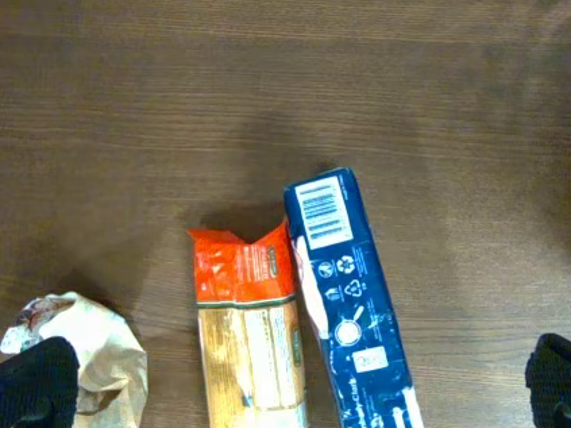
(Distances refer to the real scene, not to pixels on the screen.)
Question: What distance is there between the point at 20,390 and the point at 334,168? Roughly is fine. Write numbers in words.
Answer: Thirty-two centimetres

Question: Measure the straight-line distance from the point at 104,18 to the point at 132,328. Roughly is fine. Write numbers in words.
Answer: Twenty-nine centimetres

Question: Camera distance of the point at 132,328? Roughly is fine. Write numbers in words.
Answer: Forty centimetres

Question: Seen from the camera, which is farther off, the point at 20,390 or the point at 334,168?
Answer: The point at 334,168

